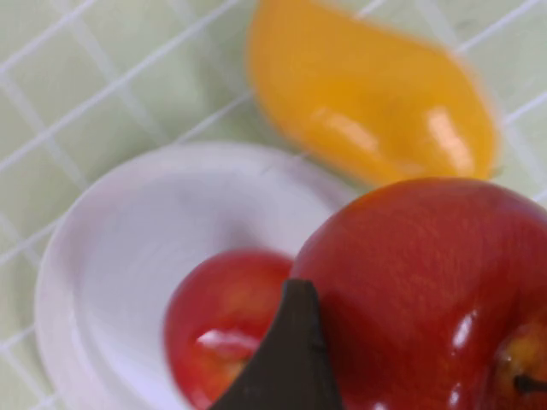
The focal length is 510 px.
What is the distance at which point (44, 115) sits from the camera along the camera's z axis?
0.863 feet

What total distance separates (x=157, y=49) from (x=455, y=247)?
0.652ft

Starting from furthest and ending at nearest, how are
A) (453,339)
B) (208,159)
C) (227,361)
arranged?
(208,159)
(227,361)
(453,339)

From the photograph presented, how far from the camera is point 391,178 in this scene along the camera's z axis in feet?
0.722

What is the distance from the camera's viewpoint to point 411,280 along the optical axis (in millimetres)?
95

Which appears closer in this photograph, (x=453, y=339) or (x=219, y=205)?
(x=453, y=339)

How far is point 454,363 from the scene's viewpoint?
0.088 meters

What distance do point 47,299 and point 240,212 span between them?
4.40 inches

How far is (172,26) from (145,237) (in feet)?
0.344

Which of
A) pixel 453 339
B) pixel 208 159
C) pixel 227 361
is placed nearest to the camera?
pixel 453 339

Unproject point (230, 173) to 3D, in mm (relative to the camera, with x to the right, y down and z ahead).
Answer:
(-20, -19, 254)

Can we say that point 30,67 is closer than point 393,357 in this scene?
No

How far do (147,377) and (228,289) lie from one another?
4.22 inches

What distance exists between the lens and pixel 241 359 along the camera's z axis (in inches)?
7.74

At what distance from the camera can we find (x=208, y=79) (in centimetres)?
25.2

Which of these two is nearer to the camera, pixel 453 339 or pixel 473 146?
pixel 453 339

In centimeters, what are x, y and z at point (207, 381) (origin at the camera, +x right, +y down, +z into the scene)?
(-2.5, 6.7, 20.4)

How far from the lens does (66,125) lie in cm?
26.3

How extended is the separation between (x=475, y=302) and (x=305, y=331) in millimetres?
30

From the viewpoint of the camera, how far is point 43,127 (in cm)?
26.4

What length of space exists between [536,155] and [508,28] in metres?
0.059

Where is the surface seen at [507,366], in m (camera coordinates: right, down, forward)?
(0.041, 0.027, 0.090)

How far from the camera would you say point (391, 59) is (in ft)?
0.691
